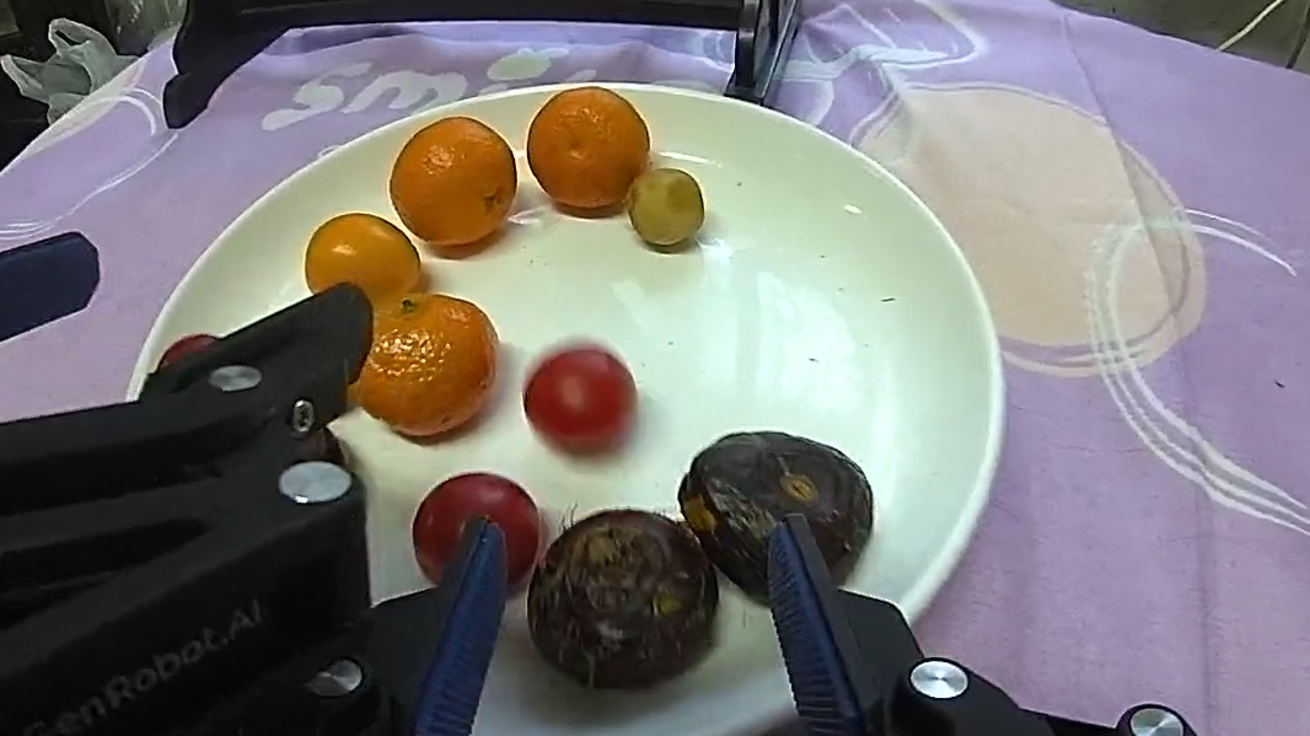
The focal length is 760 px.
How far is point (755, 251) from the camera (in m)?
0.257
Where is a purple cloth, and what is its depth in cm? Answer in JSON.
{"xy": [1225, 469], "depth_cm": 17.9}
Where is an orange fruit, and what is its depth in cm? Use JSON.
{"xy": [584, 141], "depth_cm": 25.6}
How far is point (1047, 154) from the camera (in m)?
0.278
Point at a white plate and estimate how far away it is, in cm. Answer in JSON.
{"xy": [822, 309], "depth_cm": 23.7}
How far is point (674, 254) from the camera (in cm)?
26.0
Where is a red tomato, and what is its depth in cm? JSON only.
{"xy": [576, 391], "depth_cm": 19.3}
